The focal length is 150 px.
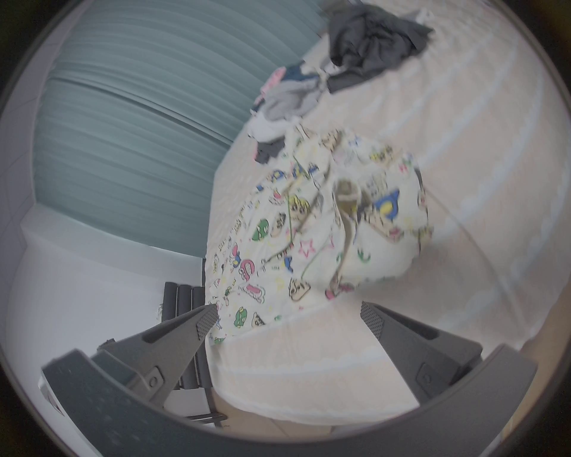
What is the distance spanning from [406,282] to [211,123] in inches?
60.98

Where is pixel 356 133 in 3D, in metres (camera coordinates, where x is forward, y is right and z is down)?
(0.219, 0.121, -0.161)

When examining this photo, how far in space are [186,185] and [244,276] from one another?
5.000 ft

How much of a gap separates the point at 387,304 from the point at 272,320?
17.0cm

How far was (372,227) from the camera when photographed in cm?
13.6

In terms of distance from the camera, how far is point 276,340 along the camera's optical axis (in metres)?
0.21

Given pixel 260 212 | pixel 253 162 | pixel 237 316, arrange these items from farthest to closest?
pixel 253 162
pixel 260 212
pixel 237 316

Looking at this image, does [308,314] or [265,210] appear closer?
[308,314]

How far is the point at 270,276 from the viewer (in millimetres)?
258

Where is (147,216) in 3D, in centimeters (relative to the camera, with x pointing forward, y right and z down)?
(137.1, -155.3, -13.9)

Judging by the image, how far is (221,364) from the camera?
30.4cm

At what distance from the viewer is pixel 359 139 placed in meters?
0.21

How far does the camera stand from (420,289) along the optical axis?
0.347ft

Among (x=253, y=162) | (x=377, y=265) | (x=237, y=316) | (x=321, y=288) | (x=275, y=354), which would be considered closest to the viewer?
(x=377, y=265)

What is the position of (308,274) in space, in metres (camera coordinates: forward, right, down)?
(0.182, 0.029, 0.056)

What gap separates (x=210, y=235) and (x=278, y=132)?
1.821 ft

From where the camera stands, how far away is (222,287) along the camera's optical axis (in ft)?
1.30

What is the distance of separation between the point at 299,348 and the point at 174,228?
201.8 centimetres

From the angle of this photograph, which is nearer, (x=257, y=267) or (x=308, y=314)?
(x=308, y=314)

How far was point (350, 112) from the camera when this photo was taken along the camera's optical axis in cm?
24.6

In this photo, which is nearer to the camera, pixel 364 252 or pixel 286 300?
pixel 364 252

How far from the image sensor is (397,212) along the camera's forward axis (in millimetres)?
123

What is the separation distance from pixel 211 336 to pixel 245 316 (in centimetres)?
21.2
